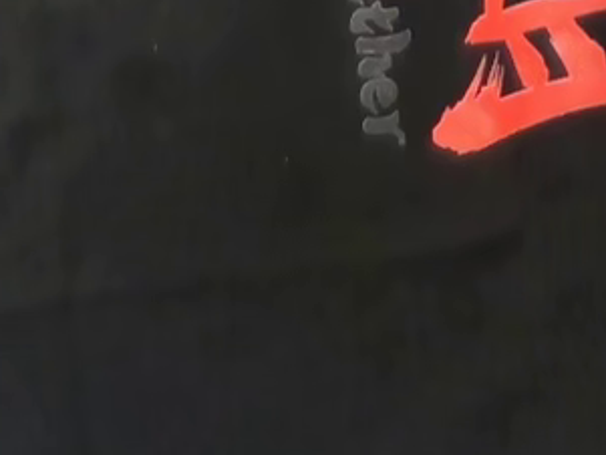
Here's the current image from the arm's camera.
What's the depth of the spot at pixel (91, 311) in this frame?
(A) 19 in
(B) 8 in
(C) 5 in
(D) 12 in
D
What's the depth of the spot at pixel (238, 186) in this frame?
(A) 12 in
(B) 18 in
A
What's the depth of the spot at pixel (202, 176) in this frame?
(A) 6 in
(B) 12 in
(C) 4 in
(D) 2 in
B
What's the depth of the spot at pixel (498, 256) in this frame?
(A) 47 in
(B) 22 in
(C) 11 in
C
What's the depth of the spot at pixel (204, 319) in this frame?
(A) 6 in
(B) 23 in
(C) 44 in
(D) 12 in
D
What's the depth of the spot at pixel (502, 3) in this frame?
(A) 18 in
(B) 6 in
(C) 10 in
C
